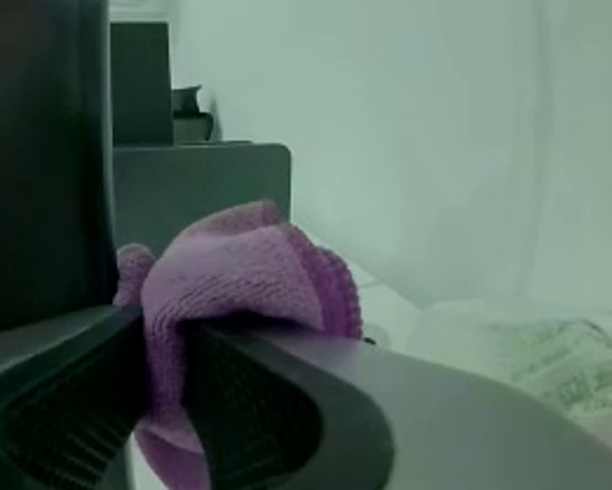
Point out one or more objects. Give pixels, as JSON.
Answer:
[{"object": "bunched purple cloth", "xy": [233, 270]}]

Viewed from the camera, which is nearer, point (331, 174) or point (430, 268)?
point (430, 268)

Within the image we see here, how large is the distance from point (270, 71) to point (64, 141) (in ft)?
4.042

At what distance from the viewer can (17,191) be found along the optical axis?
74 mm

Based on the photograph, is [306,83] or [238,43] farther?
[238,43]

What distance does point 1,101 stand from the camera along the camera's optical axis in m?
0.064

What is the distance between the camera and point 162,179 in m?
0.436

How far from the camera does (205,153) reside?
1.475ft

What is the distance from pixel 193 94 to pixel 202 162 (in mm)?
1575

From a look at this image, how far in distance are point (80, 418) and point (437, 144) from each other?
64.6cm

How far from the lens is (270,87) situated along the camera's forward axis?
1183 mm

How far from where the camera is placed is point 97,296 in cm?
9.5

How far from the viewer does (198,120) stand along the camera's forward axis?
1.803 m

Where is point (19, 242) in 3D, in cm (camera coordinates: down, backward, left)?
(0.4, -7.9, 7.8)

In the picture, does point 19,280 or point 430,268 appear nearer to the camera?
point 19,280

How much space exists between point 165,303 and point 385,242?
0.722m

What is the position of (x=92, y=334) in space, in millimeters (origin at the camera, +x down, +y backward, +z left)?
(24, -76, 48)

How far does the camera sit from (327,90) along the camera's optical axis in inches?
34.98
